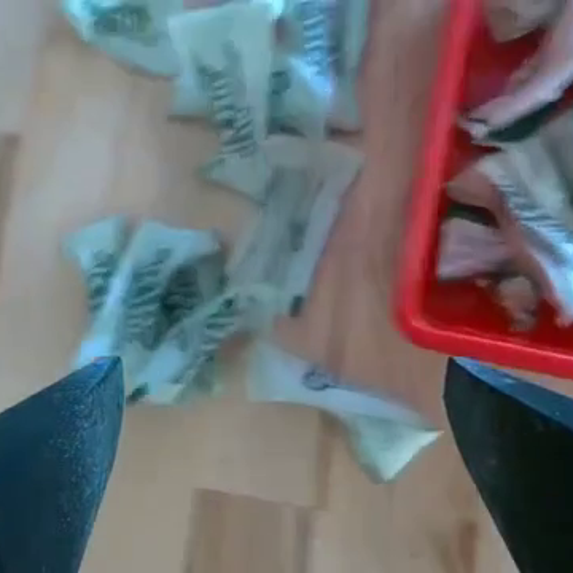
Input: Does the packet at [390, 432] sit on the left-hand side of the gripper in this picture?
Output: no
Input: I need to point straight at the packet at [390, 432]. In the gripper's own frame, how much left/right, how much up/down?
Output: In the gripper frame, pointing the fingers straight at the packet at [390, 432] calls for a shift of 3.7 cm right and 4.3 cm down.
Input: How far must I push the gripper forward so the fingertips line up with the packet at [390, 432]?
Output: The approach depth from the fingertips to the packet at [390, 432] is about 4.0 cm.
